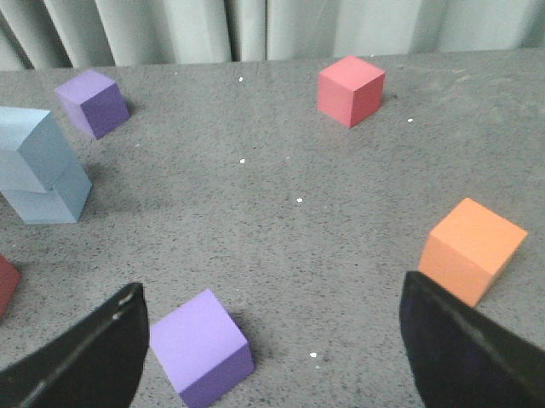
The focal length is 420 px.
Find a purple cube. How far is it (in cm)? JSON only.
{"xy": [202, 347], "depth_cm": 31.8}
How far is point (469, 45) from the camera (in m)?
0.70
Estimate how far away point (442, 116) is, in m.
0.57
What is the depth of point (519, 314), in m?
0.38
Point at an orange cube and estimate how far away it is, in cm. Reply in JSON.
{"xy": [471, 248], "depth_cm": 35.9}
